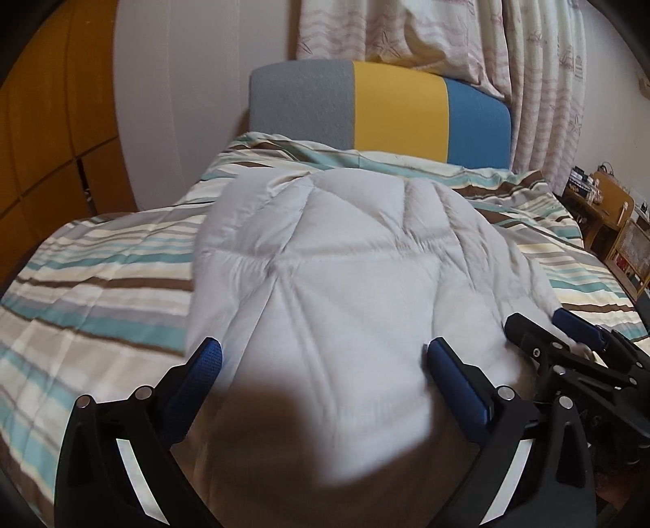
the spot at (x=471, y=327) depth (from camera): 5.2 inches.
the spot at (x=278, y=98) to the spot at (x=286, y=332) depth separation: 24.2 inches.
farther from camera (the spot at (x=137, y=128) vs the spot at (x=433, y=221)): The spot at (x=137, y=128).
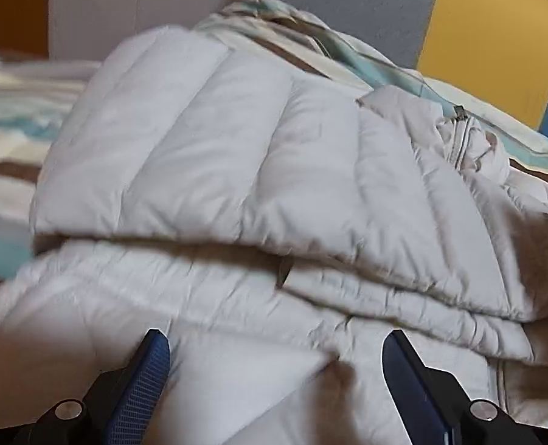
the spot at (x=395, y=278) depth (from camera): 5.8 inches.
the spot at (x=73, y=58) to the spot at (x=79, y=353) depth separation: 45.1 inches.
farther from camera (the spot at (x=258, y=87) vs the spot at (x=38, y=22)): The spot at (x=38, y=22).
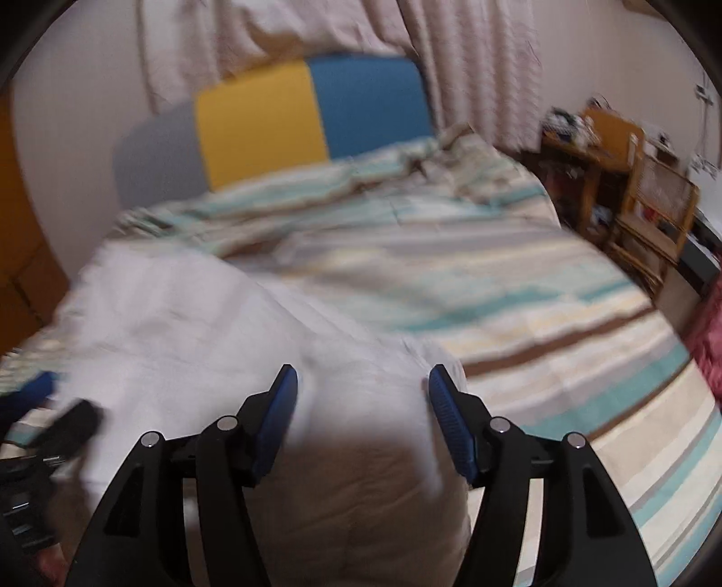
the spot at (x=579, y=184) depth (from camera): 36.5 inches.
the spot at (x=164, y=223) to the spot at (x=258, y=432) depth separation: 23.1 inches.
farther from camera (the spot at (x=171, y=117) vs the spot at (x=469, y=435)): The spot at (x=171, y=117).
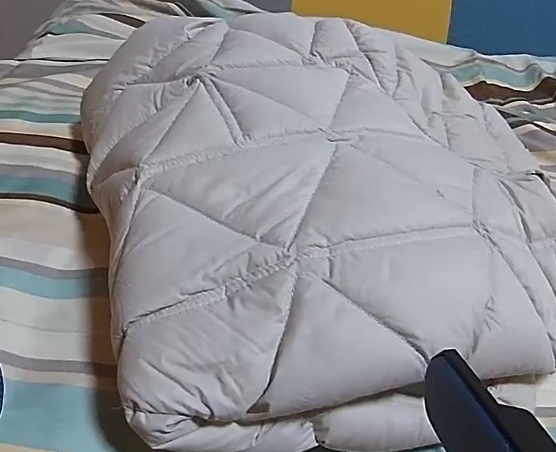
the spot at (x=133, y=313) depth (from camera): 8.6 inches.
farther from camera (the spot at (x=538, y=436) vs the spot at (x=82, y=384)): The spot at (x=82, y=384).
